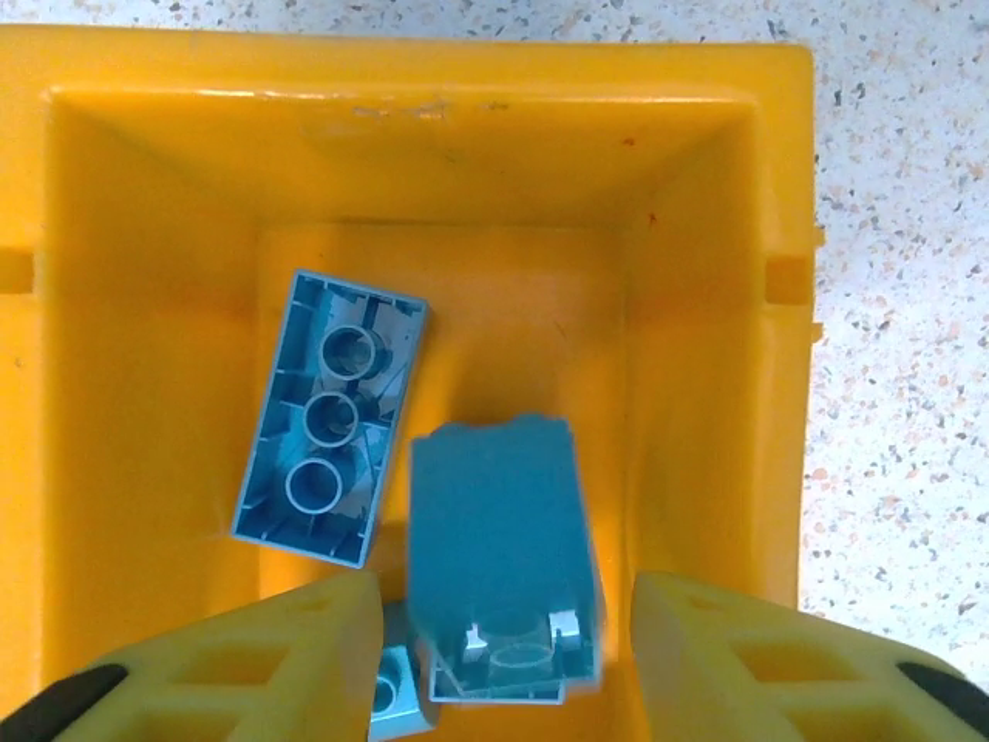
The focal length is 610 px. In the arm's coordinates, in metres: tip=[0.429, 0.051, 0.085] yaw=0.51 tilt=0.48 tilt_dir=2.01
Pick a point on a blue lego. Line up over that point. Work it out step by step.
Blue lego: pixel (314, 479)
Going straight down, the gripper lands at: (495, 512)
Gap right in the picture ≈ -0.042 m
Gap up in the picture ≈ 0.012 m
Picture right, in the arm's axes = (cos(yaw), sin(yaw)) = (cos(0.51), sin(0.51)) = (0.873, 0.488)
Picture up, in the arm's axes = (-sin(yaw), cos(yaw)) = (-0.488, 0.873)
Move = gap right · picture right + gap up · picture up = -0.042 · (0.873, 0.488) + 0.012 · (-0.488, 0.873) = (-0.043, -0.010) m
Goal = tip + move = (0.429, 0.051) + (-0.043, -0.010) = (0.386, 0.041) m
Length of the move = √((-0.043)² + (-0.010)²) = 0.044 m
Already lined up (within 0.02 m)? 0.044 ≥ 0.02, so no
